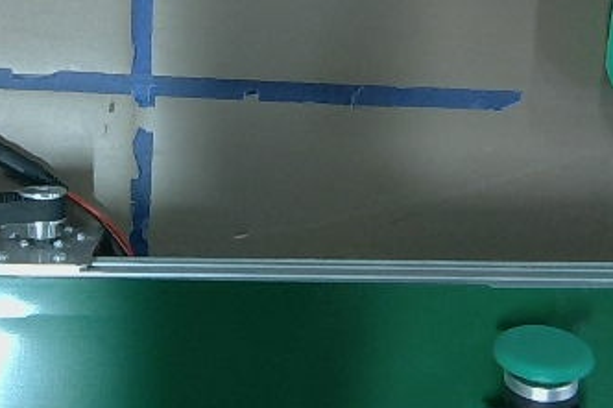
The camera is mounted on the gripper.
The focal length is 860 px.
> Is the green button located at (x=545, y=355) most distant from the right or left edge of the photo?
left
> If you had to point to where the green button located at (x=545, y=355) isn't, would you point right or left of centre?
left
